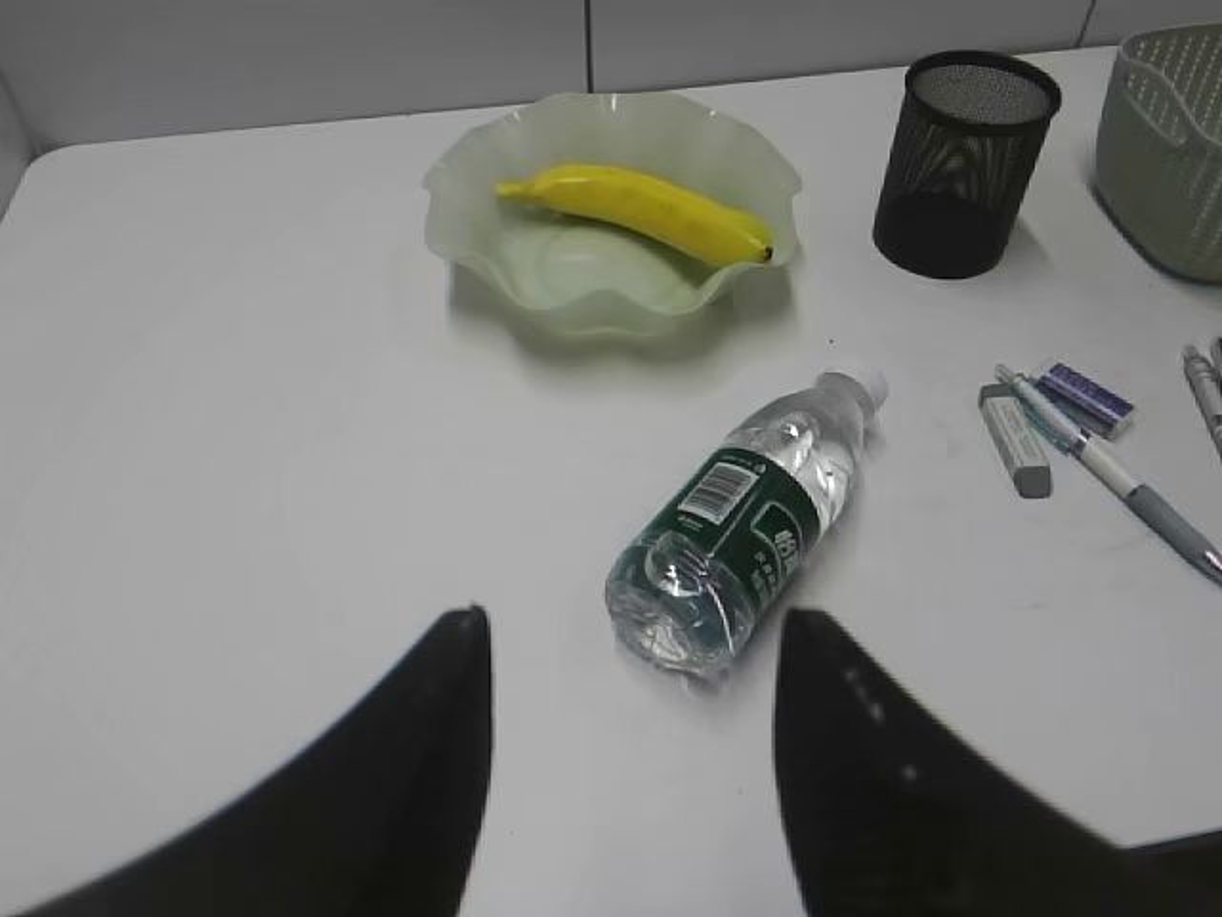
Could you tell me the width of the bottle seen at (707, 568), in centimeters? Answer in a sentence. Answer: The real width of the bottle seen at (707, 568) is roughly 5.5 centimeters.
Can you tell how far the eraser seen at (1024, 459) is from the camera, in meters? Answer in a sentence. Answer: In camera coordinates, the eraser seen at (1024, 459) has a depth of 0.448 meters.
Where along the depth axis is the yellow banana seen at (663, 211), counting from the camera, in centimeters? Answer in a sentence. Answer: Seen from the camera, the yellow banana seen at (663, 211) lies at a depth of 54.1 centimeters.
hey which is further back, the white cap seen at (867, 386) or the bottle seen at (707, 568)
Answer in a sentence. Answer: Between the white cap seen at (867, 386) and the bottle seen at (707, 568), the more distant from the lens is the white cap.
